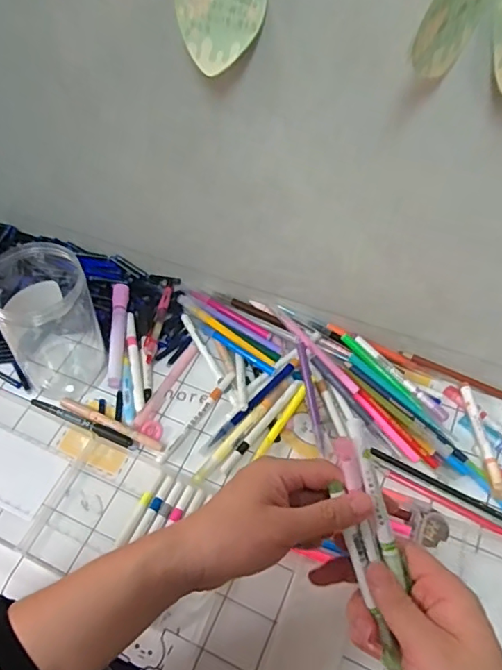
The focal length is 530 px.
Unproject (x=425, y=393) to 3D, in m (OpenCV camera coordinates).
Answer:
(0.187, 0.069, 0.603)

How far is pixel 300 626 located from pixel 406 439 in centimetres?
21.9

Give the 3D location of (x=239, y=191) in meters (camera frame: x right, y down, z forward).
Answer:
(-0.016, -0.145, 0.580)

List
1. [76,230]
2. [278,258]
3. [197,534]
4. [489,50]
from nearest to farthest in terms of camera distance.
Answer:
[197,534] < [489,50] < [278,258] < [76,230]

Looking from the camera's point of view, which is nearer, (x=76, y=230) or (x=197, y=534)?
(x=197, y=534)

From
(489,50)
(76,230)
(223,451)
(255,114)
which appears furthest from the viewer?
(76,230)

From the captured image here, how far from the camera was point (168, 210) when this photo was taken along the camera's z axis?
652 millimetres

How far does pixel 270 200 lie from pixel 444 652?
1.405 ft

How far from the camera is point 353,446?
1.194 feet

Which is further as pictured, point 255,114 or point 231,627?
point 255,114

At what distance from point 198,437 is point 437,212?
312 mm

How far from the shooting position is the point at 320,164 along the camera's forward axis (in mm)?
504

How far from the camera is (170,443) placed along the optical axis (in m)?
0.549

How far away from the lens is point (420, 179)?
0.473 meters

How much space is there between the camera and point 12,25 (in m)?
0.547

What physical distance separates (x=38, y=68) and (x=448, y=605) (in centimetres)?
62.1

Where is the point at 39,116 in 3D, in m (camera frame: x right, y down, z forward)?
(-0.250, -0.250, 0.625)

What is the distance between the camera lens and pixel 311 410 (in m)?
0.584

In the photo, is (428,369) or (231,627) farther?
(428,369)

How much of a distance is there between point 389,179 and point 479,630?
34.9 centimetres

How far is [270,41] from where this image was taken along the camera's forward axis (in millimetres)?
445

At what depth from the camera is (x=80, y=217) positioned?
72.3 centimetres

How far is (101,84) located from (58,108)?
8.1cm
